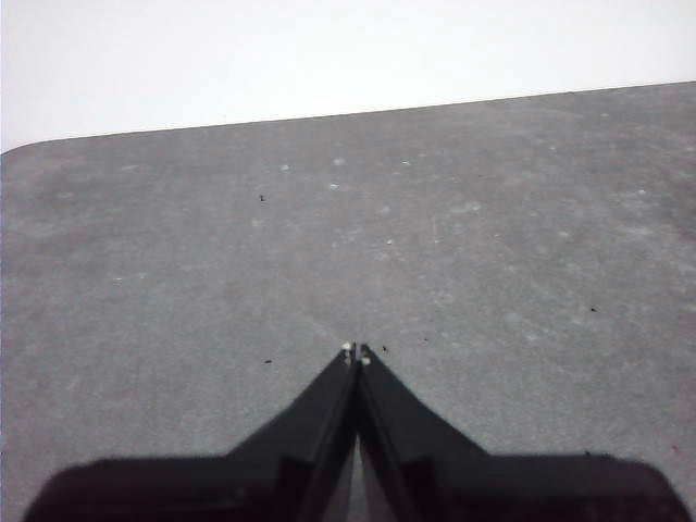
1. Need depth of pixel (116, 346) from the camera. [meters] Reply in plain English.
It's 0.328 metres away.
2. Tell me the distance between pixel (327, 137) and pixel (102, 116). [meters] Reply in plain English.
0.318 metres
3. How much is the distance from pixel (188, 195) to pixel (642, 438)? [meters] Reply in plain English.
They're about 0.455 metres apart.
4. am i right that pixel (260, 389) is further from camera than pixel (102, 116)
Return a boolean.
false
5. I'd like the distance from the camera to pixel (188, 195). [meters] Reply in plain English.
0.527 metres from the camera.
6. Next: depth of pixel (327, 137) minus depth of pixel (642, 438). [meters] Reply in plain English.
It's 0.421 metres deeper.
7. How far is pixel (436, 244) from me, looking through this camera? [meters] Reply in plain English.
0.425 metres from the camera.
